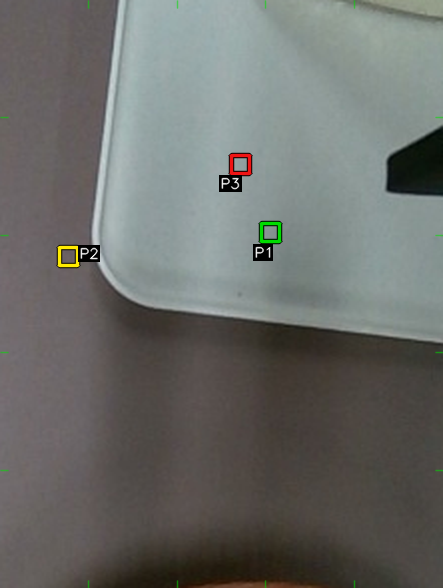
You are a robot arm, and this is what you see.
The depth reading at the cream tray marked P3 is 39 centimeters.
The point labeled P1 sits 39 centimeters from the camera.
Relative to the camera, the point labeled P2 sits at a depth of 36 centimeters.
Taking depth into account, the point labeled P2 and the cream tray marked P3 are 10 centimeters apart.
